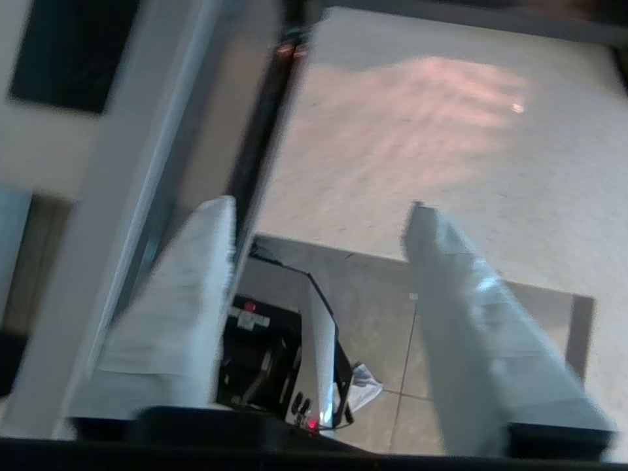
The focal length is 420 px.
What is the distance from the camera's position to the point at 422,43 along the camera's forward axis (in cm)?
47.8

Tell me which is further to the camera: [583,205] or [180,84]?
[583,205]

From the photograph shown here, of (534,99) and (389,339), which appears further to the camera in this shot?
(389,339)

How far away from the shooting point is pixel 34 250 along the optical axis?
1.348 metres

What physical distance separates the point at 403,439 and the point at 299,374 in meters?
0.467

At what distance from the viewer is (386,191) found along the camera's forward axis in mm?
466

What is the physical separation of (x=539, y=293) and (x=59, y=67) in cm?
61.4

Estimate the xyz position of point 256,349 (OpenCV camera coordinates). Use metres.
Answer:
(-0.151, 0.295, 1.079)

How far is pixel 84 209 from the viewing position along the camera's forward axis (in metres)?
0.186

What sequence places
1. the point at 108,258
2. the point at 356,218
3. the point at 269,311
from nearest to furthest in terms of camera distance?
the point at 108,258
the point at 356,218
the point at 269,311

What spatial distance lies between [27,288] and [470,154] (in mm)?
1467

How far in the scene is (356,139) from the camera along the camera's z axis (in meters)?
0.471

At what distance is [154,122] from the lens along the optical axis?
191 millimetres

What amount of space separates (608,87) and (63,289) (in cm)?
55.2

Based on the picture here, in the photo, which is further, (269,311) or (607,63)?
(269,311)

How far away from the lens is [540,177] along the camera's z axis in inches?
18.48

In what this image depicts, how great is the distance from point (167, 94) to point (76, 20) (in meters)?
0.409

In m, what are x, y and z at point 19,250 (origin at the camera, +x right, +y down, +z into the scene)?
(-0.960, 0.048, 1.287)

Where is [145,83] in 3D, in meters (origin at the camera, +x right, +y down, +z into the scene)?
(-0.080, -0.072, 0.192)

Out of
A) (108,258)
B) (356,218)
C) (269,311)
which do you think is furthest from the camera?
(269,311)

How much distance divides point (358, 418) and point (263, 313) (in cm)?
49.7

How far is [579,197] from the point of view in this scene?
0.468m

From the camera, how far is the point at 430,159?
18.50 inches
